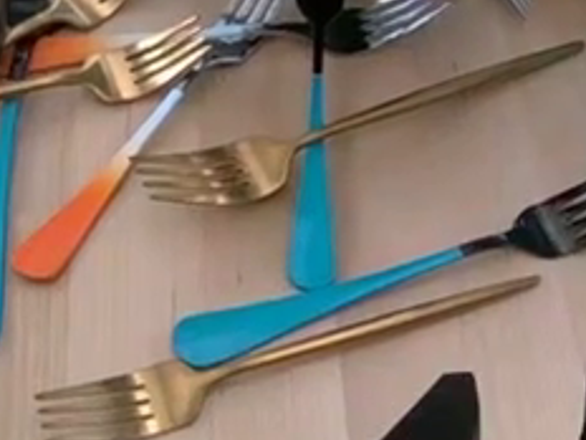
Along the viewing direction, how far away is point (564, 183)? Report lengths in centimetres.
34.4 cm
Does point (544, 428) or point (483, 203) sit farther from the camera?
point (483, 203)
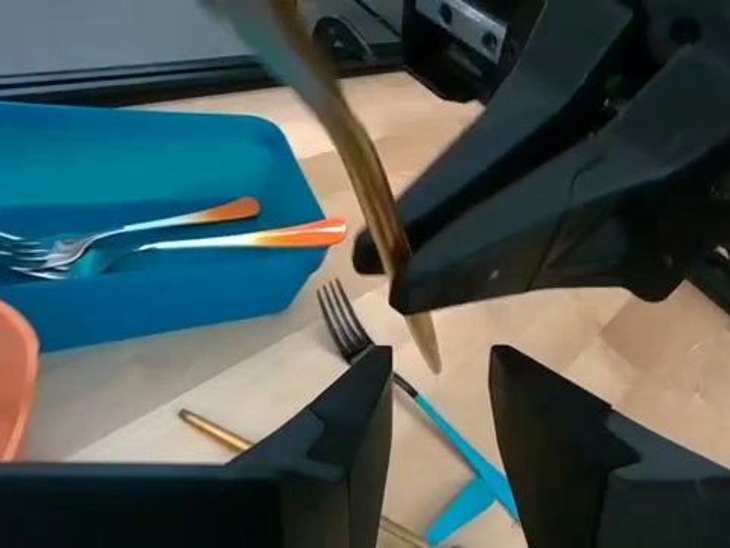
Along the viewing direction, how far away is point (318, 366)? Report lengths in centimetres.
31.0 cm
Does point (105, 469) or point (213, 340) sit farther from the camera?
point (213, 340)
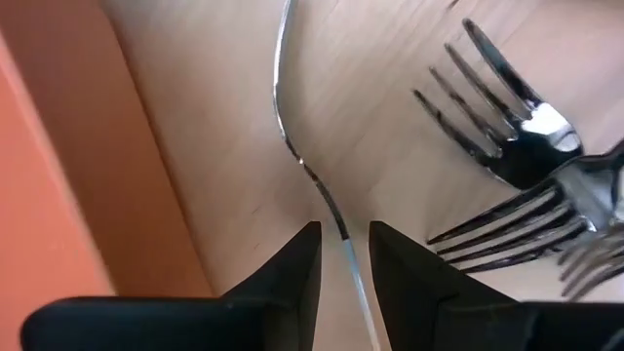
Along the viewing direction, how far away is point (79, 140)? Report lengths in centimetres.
7.3 cm
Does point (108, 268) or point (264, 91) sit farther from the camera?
point (264, 91)
